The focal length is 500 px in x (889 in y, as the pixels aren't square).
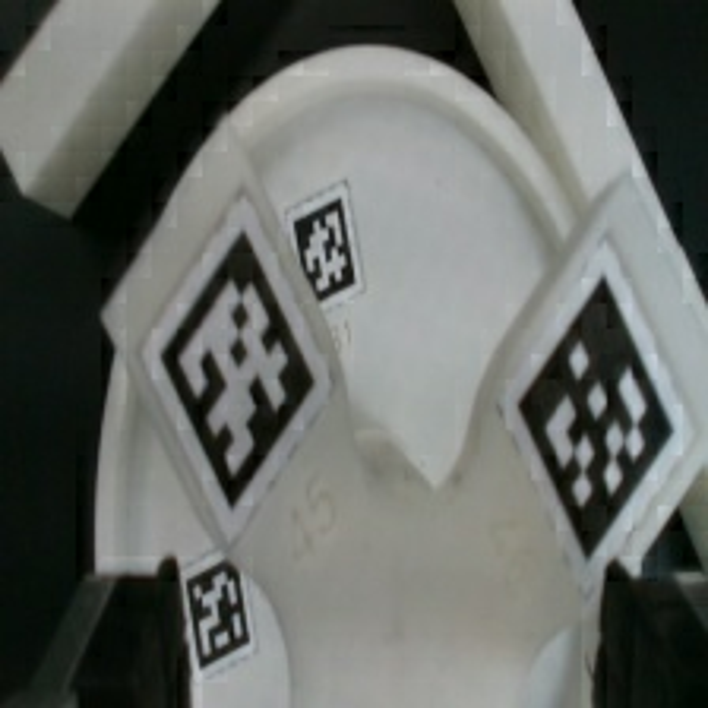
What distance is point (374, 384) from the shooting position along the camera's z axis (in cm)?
20.0

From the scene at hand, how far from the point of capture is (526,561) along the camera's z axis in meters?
0.090

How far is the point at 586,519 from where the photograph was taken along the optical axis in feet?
0.295

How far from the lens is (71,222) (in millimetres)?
199

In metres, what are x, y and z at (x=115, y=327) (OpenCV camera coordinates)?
(-0.044, -0.002, 0.091)

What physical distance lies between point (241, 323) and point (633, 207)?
7.2cm

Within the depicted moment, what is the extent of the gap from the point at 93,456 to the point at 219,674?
0.070m

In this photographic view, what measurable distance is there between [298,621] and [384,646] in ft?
0.052

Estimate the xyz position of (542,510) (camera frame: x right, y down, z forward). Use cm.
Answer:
(3.3, 1.6, 9.0)

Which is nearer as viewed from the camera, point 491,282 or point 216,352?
point 216,352

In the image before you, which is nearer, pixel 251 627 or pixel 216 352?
pixel 216 352

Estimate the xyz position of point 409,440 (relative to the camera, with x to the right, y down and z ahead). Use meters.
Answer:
(0.020, 0.021, 0.200)

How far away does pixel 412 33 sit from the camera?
0.667 feet

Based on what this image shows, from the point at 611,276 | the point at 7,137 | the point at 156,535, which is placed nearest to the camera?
the point at 611,276

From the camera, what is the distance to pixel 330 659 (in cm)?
9.2

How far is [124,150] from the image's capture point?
0.200 meters

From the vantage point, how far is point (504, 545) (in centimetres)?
9.0

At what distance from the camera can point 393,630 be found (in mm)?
92

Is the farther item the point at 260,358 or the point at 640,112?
the point at 640,112

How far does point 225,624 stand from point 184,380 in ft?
0.406

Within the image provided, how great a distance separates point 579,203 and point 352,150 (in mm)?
86

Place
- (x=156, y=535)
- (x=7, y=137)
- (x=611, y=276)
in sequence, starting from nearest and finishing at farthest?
(x=611, y=276)
(x=7, y=137)
(x=156, y=535)
